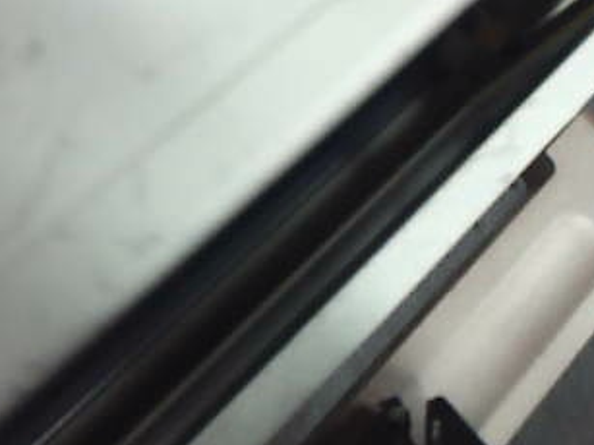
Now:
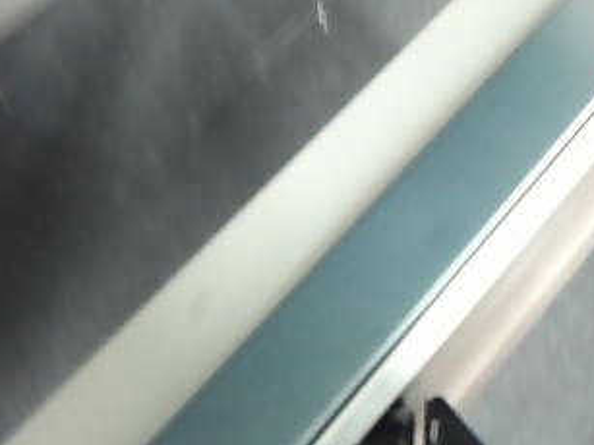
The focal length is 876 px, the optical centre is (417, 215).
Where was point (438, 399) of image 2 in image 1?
on the gripper
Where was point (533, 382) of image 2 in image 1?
out of view
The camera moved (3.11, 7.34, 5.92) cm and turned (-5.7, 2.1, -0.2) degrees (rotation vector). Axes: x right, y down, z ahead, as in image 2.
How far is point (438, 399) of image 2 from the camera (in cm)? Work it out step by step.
In image 1: it moves with the camera, so can't triangulate
Depth by eye ≈ 11.7 cm
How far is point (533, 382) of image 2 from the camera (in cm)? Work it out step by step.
In image 1: out of view, so can't triangulate
Depth by eye ≈ 26.3 cm
